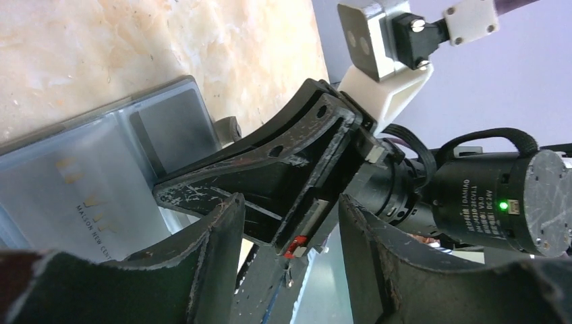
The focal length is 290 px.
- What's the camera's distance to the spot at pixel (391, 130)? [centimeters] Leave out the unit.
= 18.2
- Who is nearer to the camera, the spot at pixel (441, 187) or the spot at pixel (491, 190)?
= spot at pixel (491, 190)
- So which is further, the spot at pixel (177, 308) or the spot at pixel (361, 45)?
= spot at pixel (361, 45)
